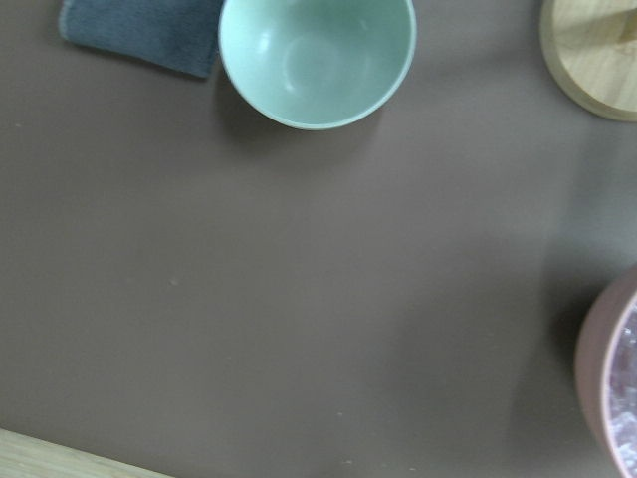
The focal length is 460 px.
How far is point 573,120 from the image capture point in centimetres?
36.5

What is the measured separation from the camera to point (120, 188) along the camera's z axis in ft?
1.210

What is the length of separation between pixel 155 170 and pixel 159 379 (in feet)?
0.547

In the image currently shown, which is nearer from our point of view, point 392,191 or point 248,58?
point 248,58

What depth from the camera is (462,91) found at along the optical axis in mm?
366

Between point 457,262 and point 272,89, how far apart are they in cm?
19.8

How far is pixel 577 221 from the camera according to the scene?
0.364 metres

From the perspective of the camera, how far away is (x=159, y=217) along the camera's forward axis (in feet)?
1.208

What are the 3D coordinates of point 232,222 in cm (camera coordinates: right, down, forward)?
(-7.0, -1.2, 36.8)

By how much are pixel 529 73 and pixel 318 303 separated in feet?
0.813

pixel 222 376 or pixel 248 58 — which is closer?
pixel 248 58

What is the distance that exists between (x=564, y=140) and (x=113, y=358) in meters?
0.398

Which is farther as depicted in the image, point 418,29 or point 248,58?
point 418,29

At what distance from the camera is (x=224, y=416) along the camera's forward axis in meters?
0.366

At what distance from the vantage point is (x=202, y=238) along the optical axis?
36.8 cm

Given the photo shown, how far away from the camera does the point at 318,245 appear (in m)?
0.367

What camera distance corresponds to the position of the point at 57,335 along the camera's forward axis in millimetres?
367

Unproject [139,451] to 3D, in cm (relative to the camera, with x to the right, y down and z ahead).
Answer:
(-14.3, 17.0, 36.5)

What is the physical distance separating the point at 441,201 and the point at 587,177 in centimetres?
11.7

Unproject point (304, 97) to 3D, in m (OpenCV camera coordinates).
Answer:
(-0.012, -0.110, 0.361)

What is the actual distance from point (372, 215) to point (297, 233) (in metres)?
0.062
